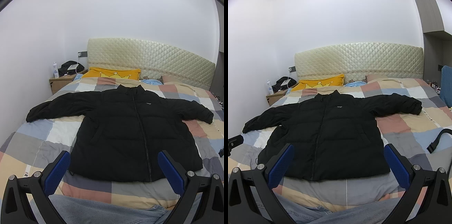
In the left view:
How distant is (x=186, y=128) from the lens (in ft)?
1.530

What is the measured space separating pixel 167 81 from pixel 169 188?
3.528 feet

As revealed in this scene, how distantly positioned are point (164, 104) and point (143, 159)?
47.0cm

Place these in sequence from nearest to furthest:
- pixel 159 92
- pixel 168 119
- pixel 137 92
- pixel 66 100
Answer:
pixel 168 119 → pixel 66 100 → pixel 137 92 → pixel 159 92

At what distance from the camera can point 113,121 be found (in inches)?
20.24

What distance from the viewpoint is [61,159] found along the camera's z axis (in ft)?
0.284

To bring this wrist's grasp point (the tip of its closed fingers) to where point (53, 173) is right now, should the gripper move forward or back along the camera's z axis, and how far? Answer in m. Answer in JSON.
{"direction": "back", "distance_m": 0.060}

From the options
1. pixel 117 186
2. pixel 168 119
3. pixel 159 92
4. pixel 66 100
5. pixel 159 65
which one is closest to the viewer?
pixel 117 186

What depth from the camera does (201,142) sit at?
0.430 meters

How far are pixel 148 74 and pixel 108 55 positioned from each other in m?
0.547

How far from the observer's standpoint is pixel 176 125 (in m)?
0.498

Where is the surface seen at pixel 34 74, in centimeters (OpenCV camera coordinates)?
(-94.5, -48.0, 96.9)

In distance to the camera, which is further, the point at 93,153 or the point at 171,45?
the point at 171,45

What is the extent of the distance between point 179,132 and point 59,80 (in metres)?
1.385

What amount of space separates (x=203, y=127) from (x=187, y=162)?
1.436ft

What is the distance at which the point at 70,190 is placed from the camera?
267mm

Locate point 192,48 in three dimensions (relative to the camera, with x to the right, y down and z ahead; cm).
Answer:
(103.3, -86.1, 89.9)

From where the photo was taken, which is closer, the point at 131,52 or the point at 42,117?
the point at 42,117

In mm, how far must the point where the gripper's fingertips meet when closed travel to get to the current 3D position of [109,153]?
238

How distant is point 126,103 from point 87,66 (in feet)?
3.749

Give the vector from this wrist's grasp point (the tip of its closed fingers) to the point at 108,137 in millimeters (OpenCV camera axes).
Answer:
(-16, 58, 291)

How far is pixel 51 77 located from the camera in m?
1.275

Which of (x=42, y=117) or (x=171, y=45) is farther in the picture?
(x=171, y=45)

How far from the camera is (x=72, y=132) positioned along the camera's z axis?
1.637 feet

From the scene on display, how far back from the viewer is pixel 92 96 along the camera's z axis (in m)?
0.688

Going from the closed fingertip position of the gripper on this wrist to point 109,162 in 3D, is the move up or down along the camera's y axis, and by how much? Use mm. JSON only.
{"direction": "down", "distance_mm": 120}

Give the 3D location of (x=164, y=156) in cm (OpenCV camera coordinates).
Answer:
(5.3, 4.5, 9.0)
